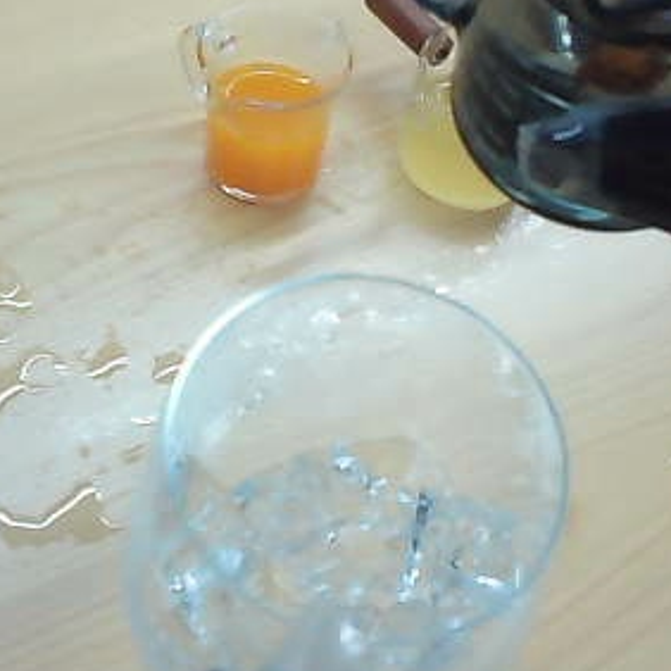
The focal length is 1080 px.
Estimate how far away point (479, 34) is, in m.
0.162
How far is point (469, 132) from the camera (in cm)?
17.7
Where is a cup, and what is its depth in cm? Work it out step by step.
Position in the image: (265, 67)
Endpoints: (255, 6), (298, 196)
Span in the image = sqrt((298 - 255)^2 + (196 - 6)^2) = 195 px
Real span: about 8.3 cm
Distance = focal length * real span / span in the image = 1080 * 8.3 / 195 = 46.0 cm
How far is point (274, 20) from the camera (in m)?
0.458
